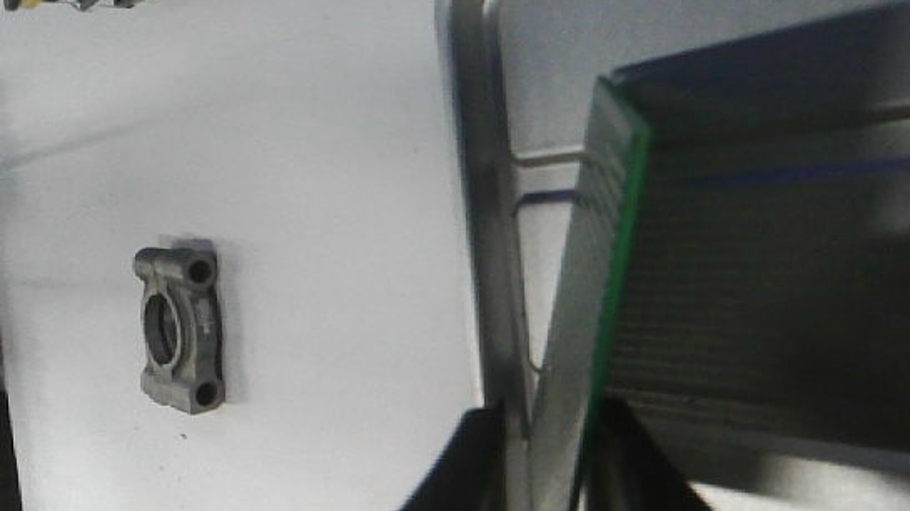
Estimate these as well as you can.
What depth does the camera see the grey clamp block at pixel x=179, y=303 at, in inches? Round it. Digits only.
11
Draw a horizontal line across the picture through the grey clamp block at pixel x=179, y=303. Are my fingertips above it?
no
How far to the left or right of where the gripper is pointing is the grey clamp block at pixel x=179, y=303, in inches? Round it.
left by 5
